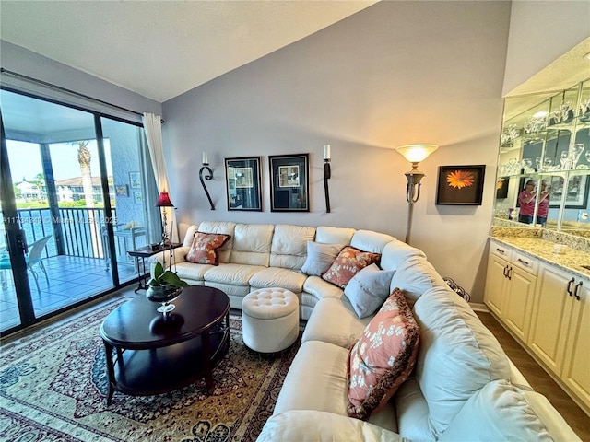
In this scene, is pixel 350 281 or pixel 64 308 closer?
pixel 350 281

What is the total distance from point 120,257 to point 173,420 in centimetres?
283

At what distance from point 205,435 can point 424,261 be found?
1857mm

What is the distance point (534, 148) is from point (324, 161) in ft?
7.39

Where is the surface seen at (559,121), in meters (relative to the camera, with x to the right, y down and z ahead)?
(2.58, -0.98, 2.40)

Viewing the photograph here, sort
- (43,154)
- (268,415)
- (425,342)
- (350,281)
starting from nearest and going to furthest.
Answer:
1. (425,342)
2. (268,415)
3. (350,281)
4. (43,154)

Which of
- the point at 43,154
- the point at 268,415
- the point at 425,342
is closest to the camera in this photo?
the point at 425,342

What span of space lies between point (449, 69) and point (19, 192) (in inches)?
185

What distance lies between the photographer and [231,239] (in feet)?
11.4

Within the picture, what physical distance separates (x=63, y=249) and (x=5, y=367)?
5.20 ft

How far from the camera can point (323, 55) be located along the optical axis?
121 inches

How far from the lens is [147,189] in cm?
395

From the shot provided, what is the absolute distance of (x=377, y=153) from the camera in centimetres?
303

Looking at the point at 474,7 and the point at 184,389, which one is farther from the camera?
the point at 474,7

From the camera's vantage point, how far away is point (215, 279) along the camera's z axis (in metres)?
2.93

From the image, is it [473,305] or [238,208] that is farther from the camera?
[238,208]

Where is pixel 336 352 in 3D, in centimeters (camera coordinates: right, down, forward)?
(26, 83, 155)

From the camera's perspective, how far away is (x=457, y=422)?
2.55 ft

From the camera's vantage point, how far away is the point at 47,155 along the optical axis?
283 centimetres

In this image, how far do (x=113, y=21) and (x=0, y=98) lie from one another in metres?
1.28

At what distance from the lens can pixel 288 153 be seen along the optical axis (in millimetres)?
3389

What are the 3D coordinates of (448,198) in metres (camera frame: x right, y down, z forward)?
(1.78, -0.26, 2.85)

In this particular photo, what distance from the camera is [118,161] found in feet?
11.7
